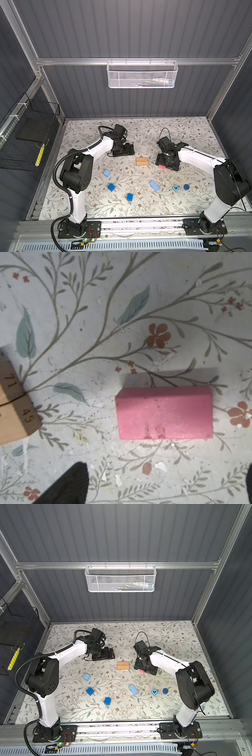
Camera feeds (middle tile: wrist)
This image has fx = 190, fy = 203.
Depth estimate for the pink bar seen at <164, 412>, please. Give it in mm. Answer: 117 mm
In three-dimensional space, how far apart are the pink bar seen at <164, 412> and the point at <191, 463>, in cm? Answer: 5.1 cm
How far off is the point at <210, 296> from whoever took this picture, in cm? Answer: 10.4 cm
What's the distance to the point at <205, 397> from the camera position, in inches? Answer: 4.2 in
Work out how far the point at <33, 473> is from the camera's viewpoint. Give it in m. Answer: 0.181 m
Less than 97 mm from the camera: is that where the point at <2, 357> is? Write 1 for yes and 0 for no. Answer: 0
